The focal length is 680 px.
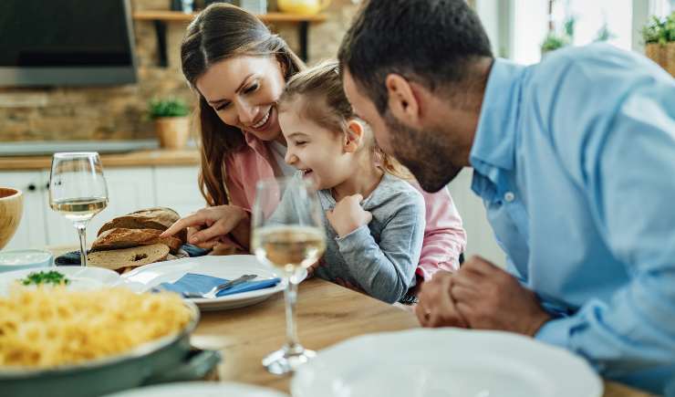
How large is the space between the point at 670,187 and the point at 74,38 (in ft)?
12.4

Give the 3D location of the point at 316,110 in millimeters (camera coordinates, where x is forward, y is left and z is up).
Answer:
(1737, 52, 223)

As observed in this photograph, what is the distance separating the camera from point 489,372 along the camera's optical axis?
0.80 m

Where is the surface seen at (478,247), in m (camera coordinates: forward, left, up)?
(3.76, -0.78, -0.27)

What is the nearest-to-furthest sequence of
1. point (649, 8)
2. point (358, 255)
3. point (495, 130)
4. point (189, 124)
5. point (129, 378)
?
point (129, 378) < point (495, 130) < point (358, 255) < point (649, 8) < point (189, 124)

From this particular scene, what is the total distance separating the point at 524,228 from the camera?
118 cm

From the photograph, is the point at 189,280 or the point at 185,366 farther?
the point at 189,280

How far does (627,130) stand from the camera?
3.04ft

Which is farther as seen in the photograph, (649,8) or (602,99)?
(649,8)

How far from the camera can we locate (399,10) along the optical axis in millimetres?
1148

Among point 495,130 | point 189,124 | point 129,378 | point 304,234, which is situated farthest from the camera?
point 189,124

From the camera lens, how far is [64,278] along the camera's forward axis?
1.18m

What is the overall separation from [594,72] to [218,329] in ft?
2.34

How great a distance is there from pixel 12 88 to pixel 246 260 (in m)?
3.17

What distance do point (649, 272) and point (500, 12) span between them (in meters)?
3.31

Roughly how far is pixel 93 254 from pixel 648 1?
2496mm

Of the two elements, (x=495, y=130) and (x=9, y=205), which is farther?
(x=9, y=205)

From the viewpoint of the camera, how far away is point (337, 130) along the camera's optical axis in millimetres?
1768

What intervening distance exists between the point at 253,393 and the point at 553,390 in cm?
32

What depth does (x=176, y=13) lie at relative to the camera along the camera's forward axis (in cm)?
395

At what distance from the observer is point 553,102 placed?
41.5 inches

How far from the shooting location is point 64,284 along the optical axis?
44.8 inches

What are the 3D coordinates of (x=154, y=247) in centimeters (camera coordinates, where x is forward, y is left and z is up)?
(165, 44, -12)
